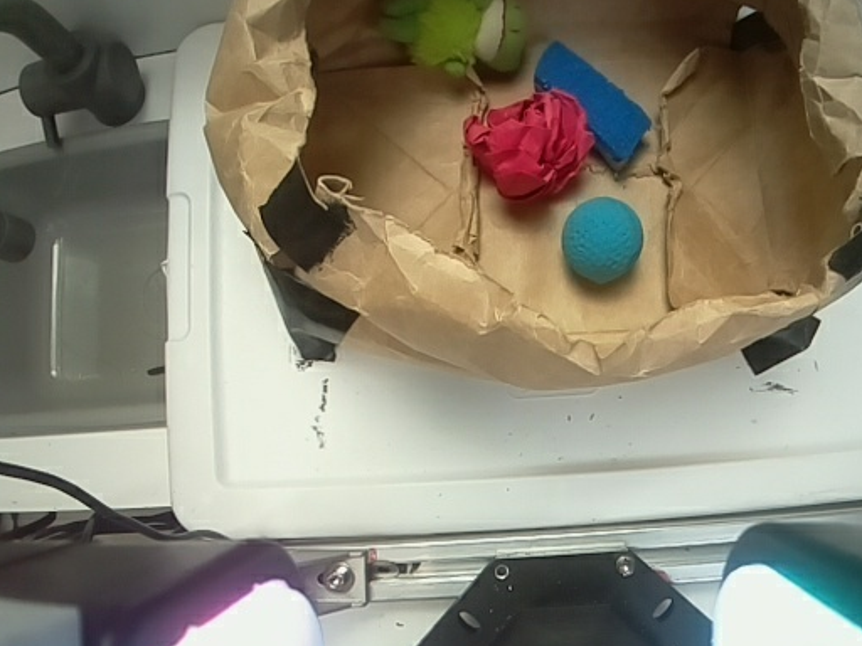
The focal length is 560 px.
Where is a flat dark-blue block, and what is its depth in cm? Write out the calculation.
Position in the image: (591, 100)
Endpoints: (542, 53), (636, 147)
Size in pixels = sqrt((636 - 542)^2 + (147 - 53)^2) = 133 px
Real size: about 7.1 cm
Depth = focal length * real size / size in pixels = 560 * 7.1 / 133 = 29.9 cm
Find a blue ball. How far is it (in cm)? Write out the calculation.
Position in the image: (603, 241)
Endpoints: (602, 197), (602, 285)
Size in pixels = 285 - 197 = 88 px
Real size: about 4.3 cm
Depth = focal length * real size / size in pixels = 560 * 4.3 / 88 = 27.4 cm
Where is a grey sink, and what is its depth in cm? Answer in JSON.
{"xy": [66, 288], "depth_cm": 38.7}
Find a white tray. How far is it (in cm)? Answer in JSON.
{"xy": [537, 446], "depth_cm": 29.0}
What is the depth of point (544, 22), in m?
0.30
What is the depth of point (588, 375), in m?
0.17
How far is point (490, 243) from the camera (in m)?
0.30
